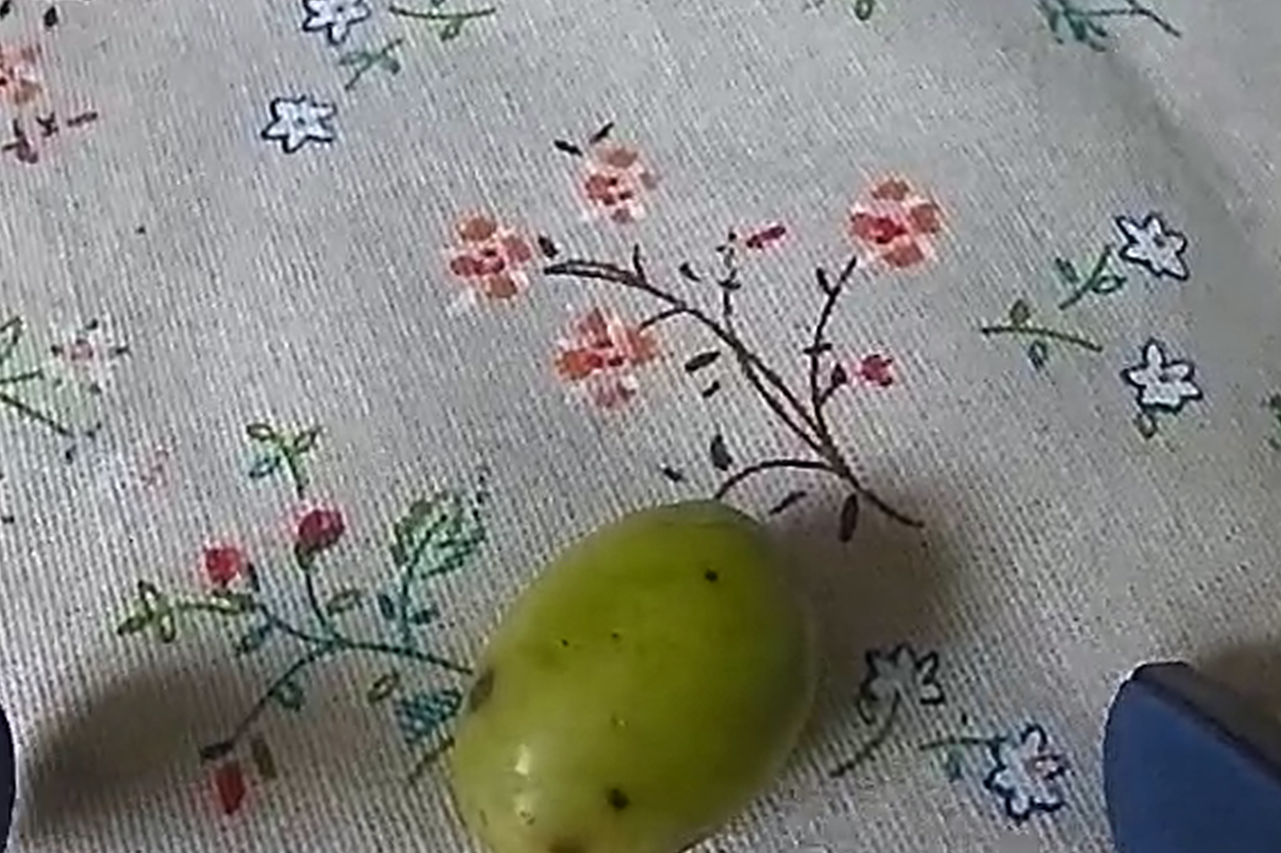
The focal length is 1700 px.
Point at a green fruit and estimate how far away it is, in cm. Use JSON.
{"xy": [647, 681], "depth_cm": 13.5}
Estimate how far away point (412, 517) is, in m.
0.17
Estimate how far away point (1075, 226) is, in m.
0.19
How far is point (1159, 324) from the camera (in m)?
0.18
